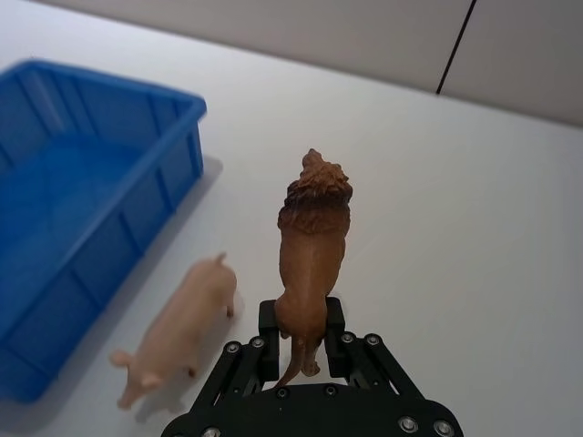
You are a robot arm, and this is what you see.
[request] Looking at this photo, what's the depth of the blue box at column 159, row 177, in centimetres?
[reply] 26.2
[request] So is the surface at column 274, row 276 further from the camera than 19 cm, would you say?
[reply] yep
[request] Distance of the surface at column 232, row 15 from the lens, in centimetres?
[reply] 48.8
[request] Of the two, the pale pink doll at column 182, row 330 and the surface at column 355, row 129, which is closest to the camera?
[reply] pale pink doll at column 182, row 330
[request] distance from camera to the surface at column 501, row 244, in centimetres?
[reply] 30.2
